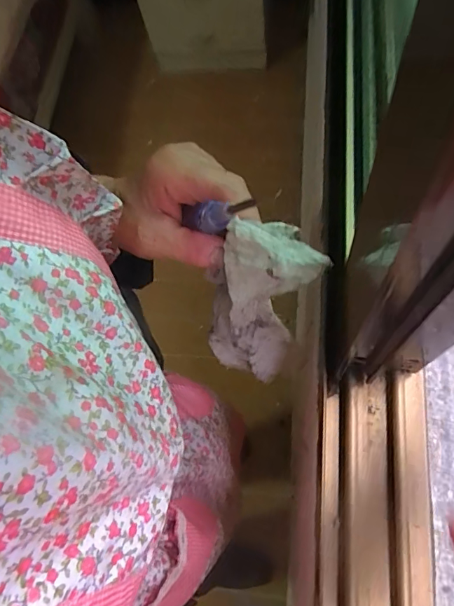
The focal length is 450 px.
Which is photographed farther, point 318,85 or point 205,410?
point 318,85

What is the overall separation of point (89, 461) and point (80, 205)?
14.1cm

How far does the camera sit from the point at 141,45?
1617 mm

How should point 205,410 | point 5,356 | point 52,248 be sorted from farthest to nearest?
1. point 205,410
2. point 52,248
3. point 5,356

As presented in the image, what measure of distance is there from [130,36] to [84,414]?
1.73 meters

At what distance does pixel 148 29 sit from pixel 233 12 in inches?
14.11

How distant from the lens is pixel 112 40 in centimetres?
162.7

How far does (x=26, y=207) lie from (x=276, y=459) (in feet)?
3.52

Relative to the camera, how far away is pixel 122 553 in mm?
231

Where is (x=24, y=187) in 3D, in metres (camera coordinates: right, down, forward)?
(-0.094, -0.054, 0.214)

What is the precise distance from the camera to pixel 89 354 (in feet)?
0.74

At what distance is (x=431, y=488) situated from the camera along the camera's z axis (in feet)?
0.97

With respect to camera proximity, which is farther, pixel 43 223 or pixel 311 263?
pixel 311 263

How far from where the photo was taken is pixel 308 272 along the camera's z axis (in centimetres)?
26.2

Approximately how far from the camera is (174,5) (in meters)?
1.45

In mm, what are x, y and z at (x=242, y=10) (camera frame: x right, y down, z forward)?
(46, -842, 1339)

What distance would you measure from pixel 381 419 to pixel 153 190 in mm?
213

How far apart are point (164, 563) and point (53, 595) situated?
7.55 inches

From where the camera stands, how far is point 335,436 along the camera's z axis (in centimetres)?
30.3

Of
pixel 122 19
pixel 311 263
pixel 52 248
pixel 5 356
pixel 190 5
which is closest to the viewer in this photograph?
pixel 5 356

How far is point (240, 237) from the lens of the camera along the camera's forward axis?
0.26 m

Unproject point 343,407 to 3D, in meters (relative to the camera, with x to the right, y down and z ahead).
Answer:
(0.078, 0.070, 0.302)

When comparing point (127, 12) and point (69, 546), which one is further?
point (127, 12)
